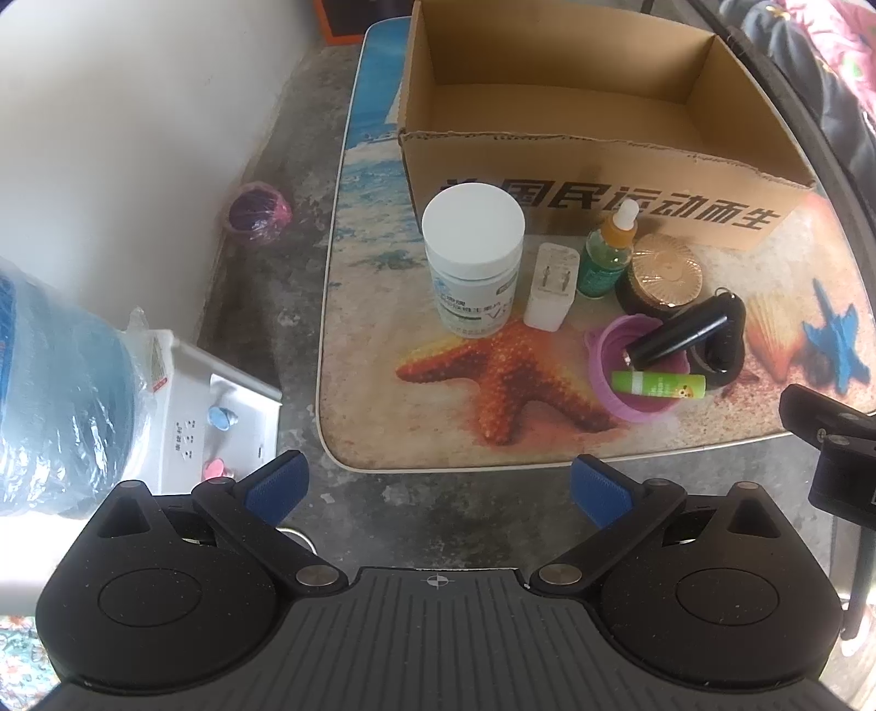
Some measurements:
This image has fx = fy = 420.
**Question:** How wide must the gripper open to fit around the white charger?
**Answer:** 30 millimeters

